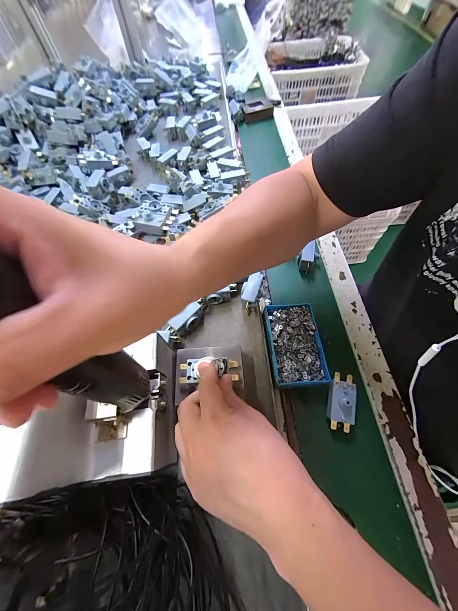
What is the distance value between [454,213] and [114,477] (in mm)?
376

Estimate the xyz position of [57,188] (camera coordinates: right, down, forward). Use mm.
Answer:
(-326, -223, 456)

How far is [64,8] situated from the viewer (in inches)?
54.78

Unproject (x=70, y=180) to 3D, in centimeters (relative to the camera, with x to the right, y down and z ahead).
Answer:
(-31.7, -24.9, 47.9)

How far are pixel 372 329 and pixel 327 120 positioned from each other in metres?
0.991

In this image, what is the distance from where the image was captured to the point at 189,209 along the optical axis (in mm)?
408

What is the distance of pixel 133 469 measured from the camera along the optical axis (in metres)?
0.197

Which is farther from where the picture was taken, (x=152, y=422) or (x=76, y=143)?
(x=76, y=143)

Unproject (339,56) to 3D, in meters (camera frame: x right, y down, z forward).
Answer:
(0.531, -1.198, 1.152)

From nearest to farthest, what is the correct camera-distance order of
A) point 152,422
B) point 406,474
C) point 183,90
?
point 152,422
point 406,474
point 183,90

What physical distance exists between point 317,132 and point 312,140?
3.1cm

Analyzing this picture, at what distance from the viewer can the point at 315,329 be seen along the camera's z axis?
33.5 centimetres

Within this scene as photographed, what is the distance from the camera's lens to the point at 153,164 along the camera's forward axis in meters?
0.503

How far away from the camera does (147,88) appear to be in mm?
582

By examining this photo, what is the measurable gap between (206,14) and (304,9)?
1259mm

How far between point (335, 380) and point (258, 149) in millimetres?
576

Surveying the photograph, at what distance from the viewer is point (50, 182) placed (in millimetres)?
457

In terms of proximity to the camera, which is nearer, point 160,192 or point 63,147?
point 160,192

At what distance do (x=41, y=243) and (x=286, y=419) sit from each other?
31.0 cm

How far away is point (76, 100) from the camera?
0.503m

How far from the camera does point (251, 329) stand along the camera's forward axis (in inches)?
13.14

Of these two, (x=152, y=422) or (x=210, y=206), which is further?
(x=210, y=206)

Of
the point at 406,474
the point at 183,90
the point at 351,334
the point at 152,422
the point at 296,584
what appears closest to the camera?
the point at 296,584
